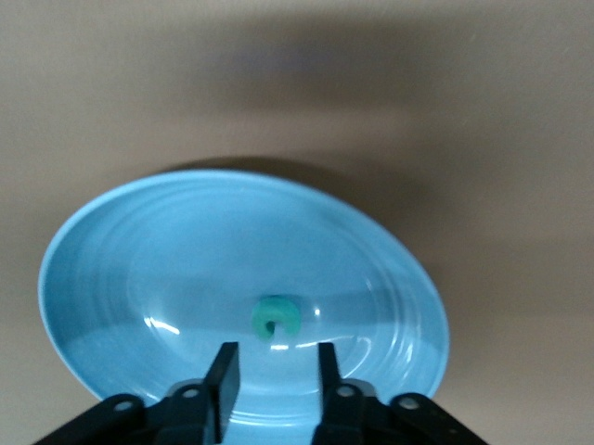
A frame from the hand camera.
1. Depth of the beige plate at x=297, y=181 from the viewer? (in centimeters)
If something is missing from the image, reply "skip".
skip
2. Find the depth of the blue plate at x=130, y=269. (in centimeters)
If something is missing from the image, reply "skip".
The blue plate at x=130, y=269 sits about 17.8 cm away.
3. What's the distance from my viewpoint to point x=184, y=289? (in centimeters)
I'd say 18.4 cm.
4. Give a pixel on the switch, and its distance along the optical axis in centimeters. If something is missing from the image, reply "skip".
skip
